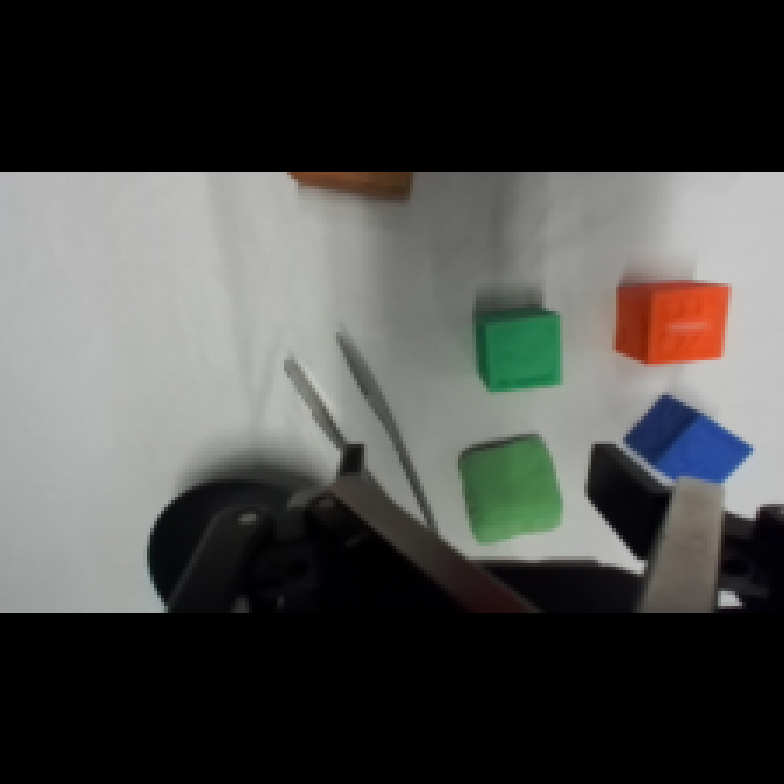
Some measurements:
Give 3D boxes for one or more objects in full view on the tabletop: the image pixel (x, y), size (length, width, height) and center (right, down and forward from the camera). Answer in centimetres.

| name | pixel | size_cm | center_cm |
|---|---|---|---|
| orange cube | [680, 323] | [6.4, 5.8, 5.2] | [21.9, -5.7, 34.1] |
| blue block | [677, 439] | [6.6, 5.8, 4.9] | [25.4, 4.5, 37.1] |
| green cube | [509, 491] | [8.5, 8.3, 3.9] | [11.0, 9.0, 39.2] |

